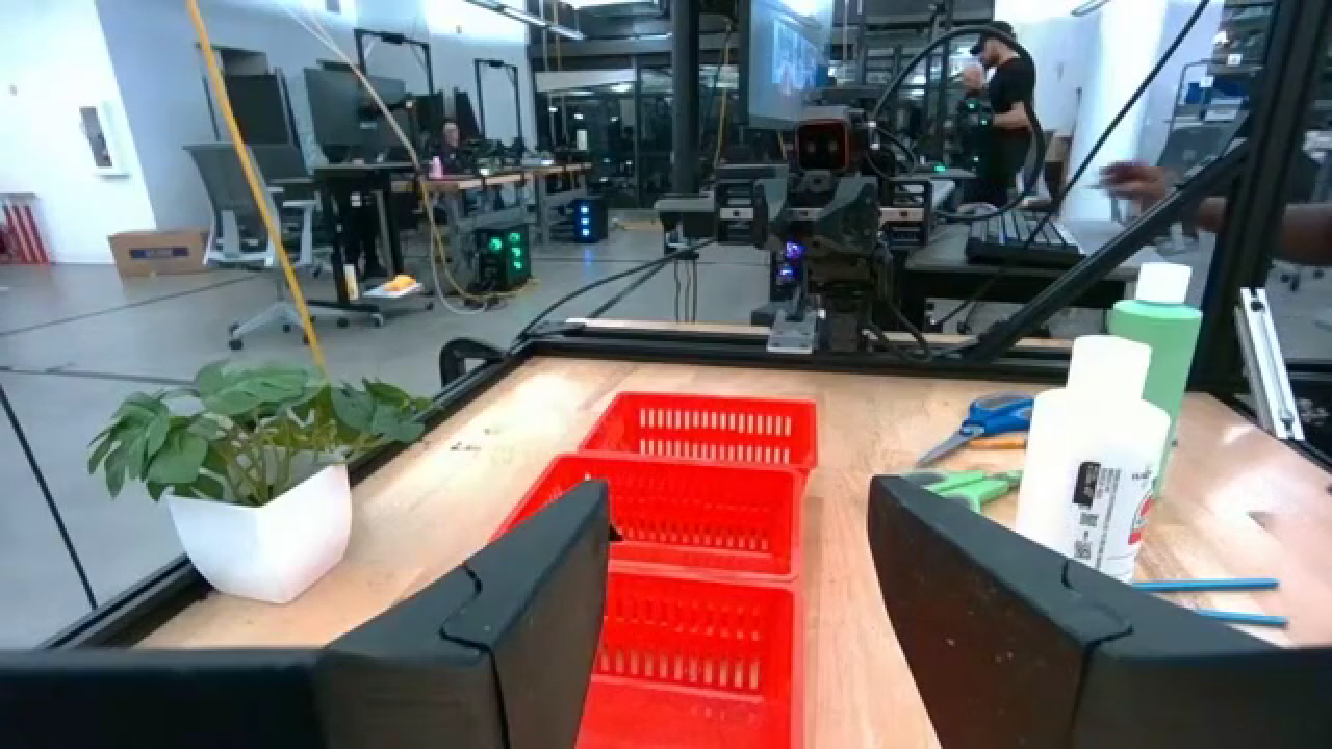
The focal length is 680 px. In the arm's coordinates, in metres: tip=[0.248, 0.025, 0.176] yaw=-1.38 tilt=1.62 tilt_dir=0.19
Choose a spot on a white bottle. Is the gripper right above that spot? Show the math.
White bottle: pixel (1097, 427)
Going straight down, the gripper lands: below the picture
Offset right in the picture ~ 0.159 m
Offset up in the picture ~ 0.153 m
Picture right, in the arm's axes = (cos(yaw), sin(yaw)) = (cos(-1.38), sin(-1.38)) = (0.190, -0.982)
Picture up, in the arm's axes = (-sin(yaw), cos(yaw)) = (0.982, 0.190)
Move = offset right * picture right + offset up * picture up = 0.159 * (0.190, -0.982) + 0.153 * (0.982, 0.190) = (0.180, -0.127) m
New position = tip + move = (0.248, 0.025) + (0.180, -0.127) = (0.428, -0.102) m
Length of the move = sqrt(0.180**2 + (-0.127)**2) = 0.220 m
Lined up (within 0.02 m)? 0.220 >= 0.02, so no
